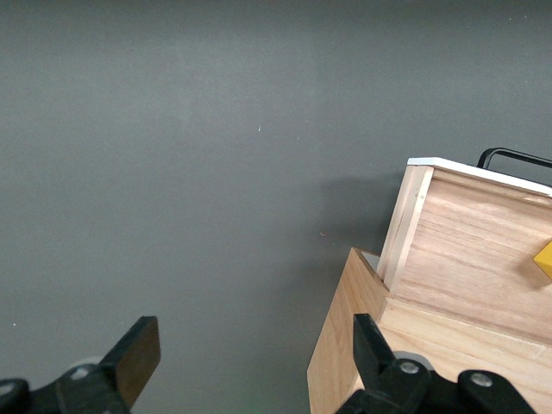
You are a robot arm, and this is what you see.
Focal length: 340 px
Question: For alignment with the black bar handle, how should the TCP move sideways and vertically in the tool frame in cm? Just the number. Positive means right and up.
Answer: 26.3, 10.9

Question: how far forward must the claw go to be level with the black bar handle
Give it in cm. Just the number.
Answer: 24.9

